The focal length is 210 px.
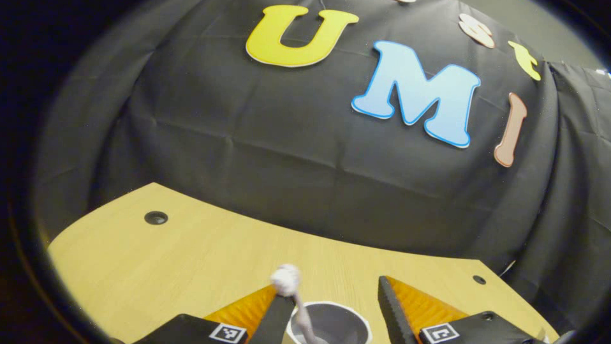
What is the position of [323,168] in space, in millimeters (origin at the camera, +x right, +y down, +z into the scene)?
(50, -12, 561)

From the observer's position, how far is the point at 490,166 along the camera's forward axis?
0.47 meters

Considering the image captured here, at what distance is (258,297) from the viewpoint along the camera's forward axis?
0.11 metres

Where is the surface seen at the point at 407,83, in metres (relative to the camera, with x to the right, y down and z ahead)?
(0.278, -0.299, 0.482)

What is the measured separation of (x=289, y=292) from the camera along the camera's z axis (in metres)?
0.11

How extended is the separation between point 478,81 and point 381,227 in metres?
0.68

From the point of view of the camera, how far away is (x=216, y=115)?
1.797 ft

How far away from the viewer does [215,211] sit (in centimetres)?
52.5

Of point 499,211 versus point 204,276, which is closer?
point 204,276

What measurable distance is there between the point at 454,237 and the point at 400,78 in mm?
646

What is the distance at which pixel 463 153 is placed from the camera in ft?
1.64

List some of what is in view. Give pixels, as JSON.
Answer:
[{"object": "toothbrush", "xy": [307, 326]}]

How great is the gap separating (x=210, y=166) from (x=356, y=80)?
50.9cm

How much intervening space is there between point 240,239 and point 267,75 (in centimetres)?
48.6

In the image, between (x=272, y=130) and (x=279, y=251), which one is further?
(x=272, y=130)

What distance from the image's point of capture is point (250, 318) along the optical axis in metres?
0.08

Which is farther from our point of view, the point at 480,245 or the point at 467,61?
the point at 480,245

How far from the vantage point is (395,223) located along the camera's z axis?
577mm
